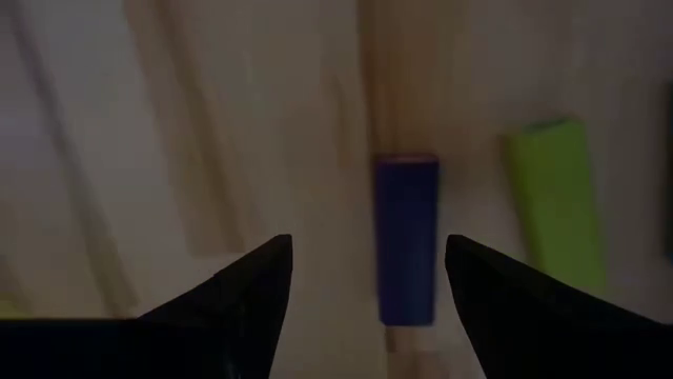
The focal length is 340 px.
[request] Tell me how far into the scene the dark purple block at pixel 405,237 sits, measured from the camera. Give it in meters.
[reply] approximately 0.144 meters
[request] What's the straight distance from the dark purple block at pixel 405,237 over to the yellow-green block at pixel 555,205 in meters?
[reply] approximately 0.058 meters
[request] Can you tell how far the spot at pixel 319,261 is from the camera in meters?
[reply] approximately 0.162 meters
[request] What's the depth to the yellow-green block at pixel 555,205 in meters?
[reply] approximately 0.127 meters
[request] the depth at the spot at pixel 352,110 in meters?
[reply] approximately 0.138 meters
